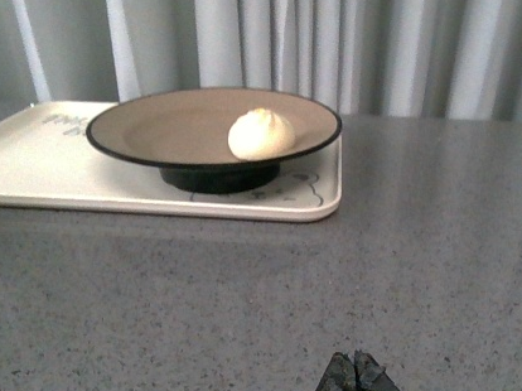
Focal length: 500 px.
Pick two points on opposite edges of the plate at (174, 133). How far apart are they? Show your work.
True span ≈ 19.9 cm
Edges: (90, 141), (333, 141)
Apparent span = 333 − 90 = 243 px
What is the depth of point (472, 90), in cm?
64.9
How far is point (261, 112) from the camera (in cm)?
42.6
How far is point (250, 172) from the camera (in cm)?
43.3
